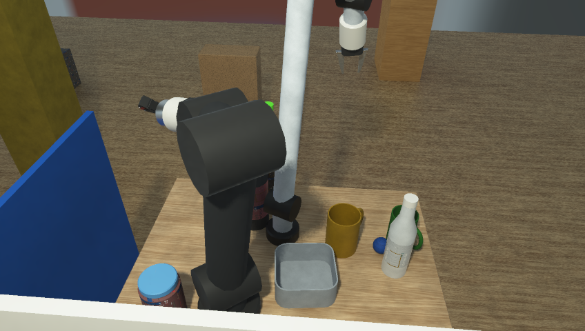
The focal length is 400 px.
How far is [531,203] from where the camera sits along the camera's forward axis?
2.503 metres

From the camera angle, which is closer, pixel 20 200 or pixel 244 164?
pixel 244 164

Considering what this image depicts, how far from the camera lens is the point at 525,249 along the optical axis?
2.199 meters

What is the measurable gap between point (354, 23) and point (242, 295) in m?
0.700

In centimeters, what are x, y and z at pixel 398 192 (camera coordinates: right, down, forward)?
(32.2, 8.1, 122.4)

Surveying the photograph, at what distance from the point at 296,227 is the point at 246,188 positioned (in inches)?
20.11

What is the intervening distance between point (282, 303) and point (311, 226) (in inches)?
10.36

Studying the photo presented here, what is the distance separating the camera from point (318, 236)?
1.072 meters

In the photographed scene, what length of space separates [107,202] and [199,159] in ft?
3.003

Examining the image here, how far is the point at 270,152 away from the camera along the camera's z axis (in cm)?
51.7

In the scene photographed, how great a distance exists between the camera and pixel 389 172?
8.985 ft

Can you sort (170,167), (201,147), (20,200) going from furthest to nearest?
(170,167)
(20,200)
(201,147)

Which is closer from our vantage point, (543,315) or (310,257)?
(310,257)

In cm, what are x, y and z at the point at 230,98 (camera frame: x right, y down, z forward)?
(-11.5, -12.5, 75.0)

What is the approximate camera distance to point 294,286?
941 mm

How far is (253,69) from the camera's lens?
7.968 feet

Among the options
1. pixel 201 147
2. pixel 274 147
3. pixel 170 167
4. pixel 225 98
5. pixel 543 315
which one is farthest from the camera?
pixel 170 167

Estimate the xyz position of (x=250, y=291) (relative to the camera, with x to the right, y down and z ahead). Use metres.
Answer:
(-0.084, 0.253, 0.808)

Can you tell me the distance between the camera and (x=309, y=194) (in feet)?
3.971

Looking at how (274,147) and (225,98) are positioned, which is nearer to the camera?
(274,147)

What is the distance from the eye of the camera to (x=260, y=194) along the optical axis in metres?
1.018

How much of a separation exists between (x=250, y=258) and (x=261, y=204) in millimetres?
240

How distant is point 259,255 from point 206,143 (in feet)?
1.967
